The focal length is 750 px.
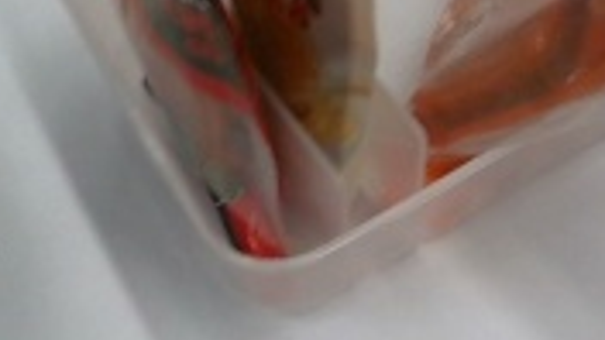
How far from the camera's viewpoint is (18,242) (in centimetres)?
26.5

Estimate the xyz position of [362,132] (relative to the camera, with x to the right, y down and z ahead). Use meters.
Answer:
(0.016, -0.010, 0.203)

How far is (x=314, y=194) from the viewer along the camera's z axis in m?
0.205

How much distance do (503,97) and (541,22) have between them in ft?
0.082

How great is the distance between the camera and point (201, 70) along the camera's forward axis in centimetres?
18.3

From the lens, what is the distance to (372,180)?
21.0cm

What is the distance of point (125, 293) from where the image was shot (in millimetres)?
252

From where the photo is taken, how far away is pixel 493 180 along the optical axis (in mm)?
232

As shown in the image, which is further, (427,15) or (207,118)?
(427,15)

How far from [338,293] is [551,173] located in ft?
0.292

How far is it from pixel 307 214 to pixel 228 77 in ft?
0.166

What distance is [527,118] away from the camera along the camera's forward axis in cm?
22.1

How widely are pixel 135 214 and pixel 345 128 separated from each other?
102 millimetres

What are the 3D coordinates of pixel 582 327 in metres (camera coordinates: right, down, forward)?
(0.087, 0.049, 0.236)

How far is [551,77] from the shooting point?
215mm

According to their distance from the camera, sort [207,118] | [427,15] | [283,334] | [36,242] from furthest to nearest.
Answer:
[427,15] → [36,242] → [283,334] → [207,118]

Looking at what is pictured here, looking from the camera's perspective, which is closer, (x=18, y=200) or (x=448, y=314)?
(x=448, y=314)
